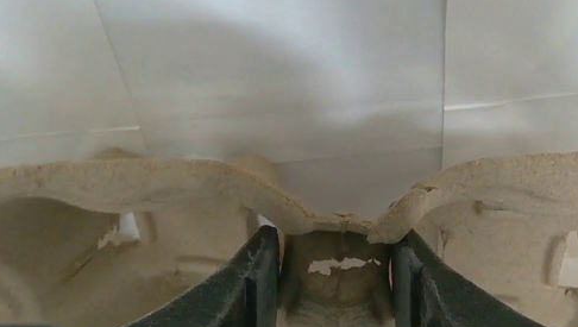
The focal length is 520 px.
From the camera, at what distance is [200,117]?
173mm

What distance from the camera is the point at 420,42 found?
154 mm

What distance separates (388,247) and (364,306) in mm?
16

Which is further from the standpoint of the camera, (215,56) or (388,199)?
(388,199)

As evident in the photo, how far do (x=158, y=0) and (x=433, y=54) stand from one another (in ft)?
0.27

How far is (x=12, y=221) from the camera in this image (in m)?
0.15

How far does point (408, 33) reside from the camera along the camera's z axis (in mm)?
152

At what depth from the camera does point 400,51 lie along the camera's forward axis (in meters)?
0.16

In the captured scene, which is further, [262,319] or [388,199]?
[388,199]

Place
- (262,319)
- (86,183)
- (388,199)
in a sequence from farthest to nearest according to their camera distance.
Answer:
(388,199) → (86,183) → (262,319)

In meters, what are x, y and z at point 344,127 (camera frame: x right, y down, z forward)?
(0.019, -0.012, 0.173)

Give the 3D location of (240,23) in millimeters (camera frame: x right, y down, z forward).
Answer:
(-13, -41, 153)

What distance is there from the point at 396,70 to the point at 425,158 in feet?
0.12

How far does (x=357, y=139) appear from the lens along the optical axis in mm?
175

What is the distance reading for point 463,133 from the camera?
172mm

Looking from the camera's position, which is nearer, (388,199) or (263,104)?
(263,104)

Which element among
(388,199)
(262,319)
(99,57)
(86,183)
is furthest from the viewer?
(388,199)

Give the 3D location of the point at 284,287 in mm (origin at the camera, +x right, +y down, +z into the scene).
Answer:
(-1, 32, 134)

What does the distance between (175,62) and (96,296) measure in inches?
3.23

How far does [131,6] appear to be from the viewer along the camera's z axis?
152 millimetres

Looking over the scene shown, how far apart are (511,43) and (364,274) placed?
84 mm

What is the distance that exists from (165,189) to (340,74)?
2.50 inches

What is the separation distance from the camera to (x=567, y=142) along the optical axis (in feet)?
0.56
